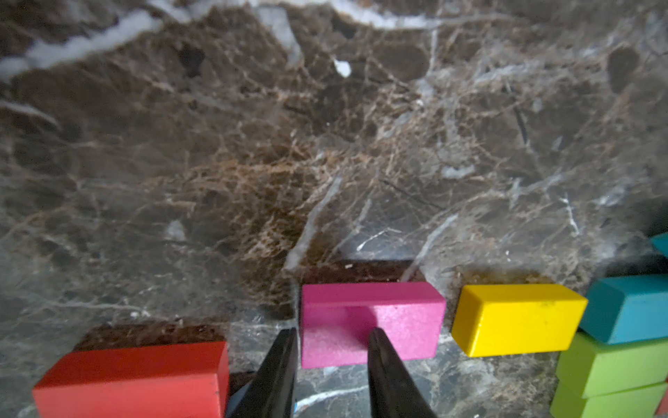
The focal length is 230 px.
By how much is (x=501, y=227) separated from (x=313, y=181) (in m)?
0.09

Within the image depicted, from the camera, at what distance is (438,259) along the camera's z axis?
11.0 cm

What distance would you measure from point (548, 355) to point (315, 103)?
0.622 feet

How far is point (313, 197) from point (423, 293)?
59 mm

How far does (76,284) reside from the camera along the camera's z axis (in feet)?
0.29

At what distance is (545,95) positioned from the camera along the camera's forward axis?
0.319 ft

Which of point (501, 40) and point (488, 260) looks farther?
point (488, 260)

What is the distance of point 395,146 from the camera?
0.305 feet

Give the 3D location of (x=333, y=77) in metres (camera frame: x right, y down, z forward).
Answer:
(0.001, -0.044, 0.083)

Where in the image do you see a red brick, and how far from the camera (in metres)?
(134, 380), 0.085 metres

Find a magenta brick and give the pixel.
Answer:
[371, 318]

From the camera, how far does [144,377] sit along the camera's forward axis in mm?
85

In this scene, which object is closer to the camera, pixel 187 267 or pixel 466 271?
pixel 187 267

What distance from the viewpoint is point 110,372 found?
0.281ft

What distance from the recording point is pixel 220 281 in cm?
9.6

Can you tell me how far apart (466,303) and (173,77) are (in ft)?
0.48

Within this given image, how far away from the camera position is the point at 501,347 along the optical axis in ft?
0.37

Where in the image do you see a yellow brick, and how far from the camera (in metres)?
(517, 318), 0.108 metres

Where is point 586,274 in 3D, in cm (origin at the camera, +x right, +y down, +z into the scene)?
(14.1, 3.4, 12.8)
